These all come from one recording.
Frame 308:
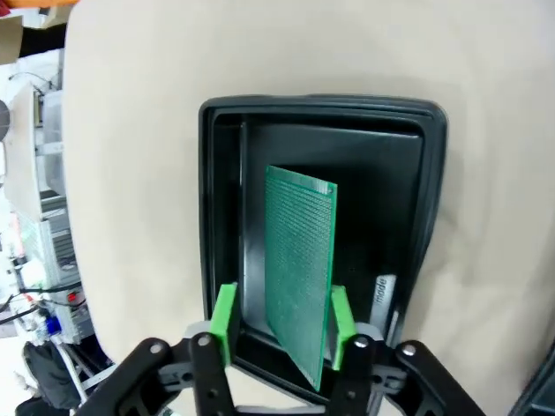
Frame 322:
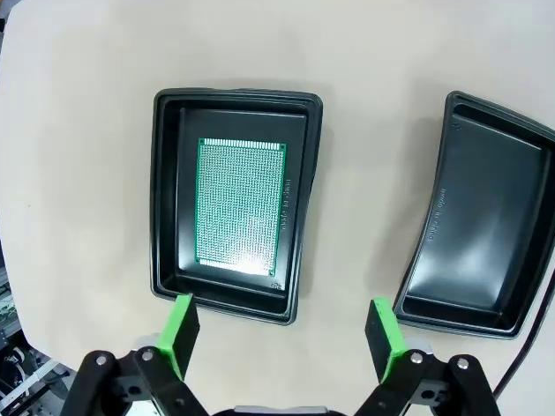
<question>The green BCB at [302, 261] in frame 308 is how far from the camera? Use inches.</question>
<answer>6.5 in.</answer>
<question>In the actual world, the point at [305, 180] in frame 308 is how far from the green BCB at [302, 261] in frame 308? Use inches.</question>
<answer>1.7 in.</answer>
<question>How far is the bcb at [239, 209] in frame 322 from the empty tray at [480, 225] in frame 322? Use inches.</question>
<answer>8.5 in.</answer>
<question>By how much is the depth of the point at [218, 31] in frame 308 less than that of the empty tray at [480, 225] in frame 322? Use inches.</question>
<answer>1.4 in.</answer>
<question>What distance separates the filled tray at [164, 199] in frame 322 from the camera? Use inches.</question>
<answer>10.7 in.</answer>
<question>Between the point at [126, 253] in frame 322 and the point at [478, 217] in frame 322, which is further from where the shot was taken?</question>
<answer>The point at [126, 253] in frame 322.</answer>
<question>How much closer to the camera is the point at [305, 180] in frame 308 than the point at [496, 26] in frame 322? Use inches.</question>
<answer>1.8 in.</answer>
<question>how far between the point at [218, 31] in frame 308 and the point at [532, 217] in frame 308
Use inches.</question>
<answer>9.1 in.</answer>
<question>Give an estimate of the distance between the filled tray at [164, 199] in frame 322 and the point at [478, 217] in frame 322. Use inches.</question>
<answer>11.0 in.</answer>
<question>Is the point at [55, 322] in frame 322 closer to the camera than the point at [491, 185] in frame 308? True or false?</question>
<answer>False.</answer>
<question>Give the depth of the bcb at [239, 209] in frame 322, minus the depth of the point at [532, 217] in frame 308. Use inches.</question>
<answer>6.2 in.</answer>
